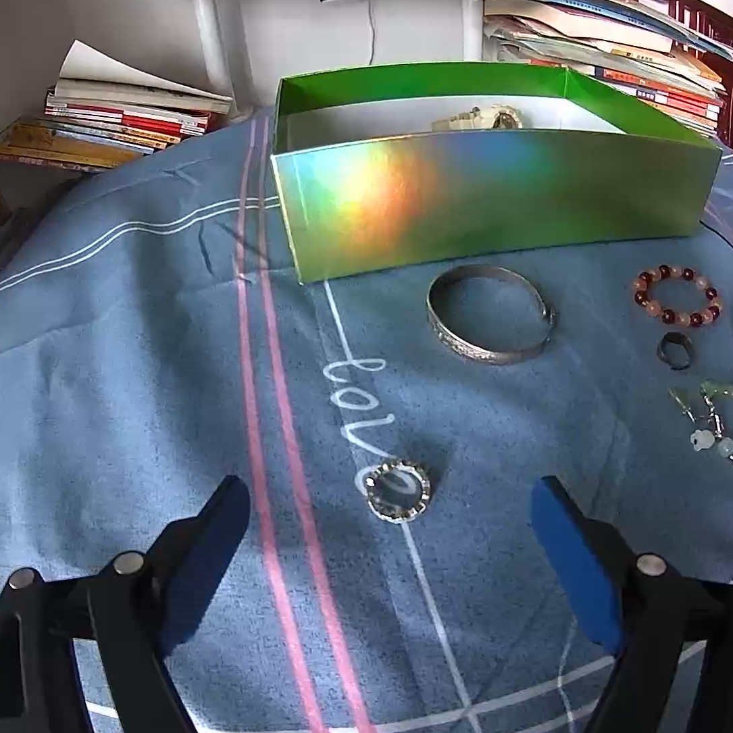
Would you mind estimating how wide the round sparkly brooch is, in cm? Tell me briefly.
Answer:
Around 2.3 centimetres across.
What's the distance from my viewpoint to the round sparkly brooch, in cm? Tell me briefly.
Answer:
Its depth is about 14.0 centimetres.
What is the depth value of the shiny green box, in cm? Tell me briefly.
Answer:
Roughly 19.0 centimetres.
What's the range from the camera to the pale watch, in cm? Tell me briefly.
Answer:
It's about 28.3 centimetres away.
